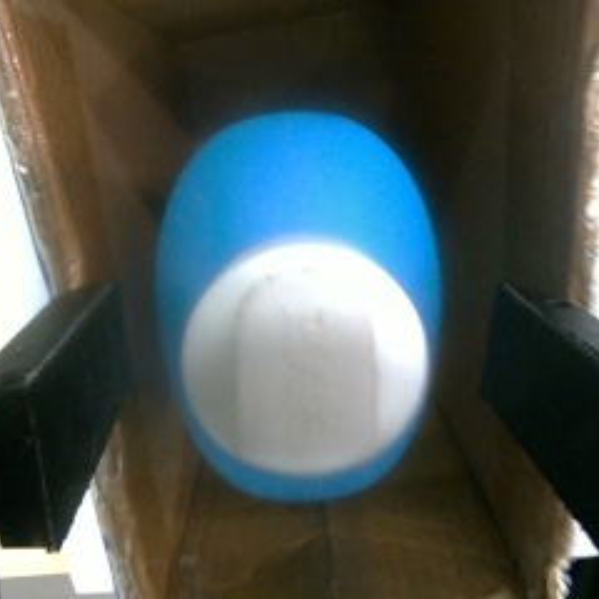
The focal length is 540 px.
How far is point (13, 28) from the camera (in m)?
0.088
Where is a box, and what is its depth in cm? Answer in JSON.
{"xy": [126, 76], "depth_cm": 15.0}
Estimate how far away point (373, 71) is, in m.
0.231
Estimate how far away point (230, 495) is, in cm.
17.1
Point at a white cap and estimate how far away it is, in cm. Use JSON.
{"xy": [305, 345], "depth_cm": 6.5}
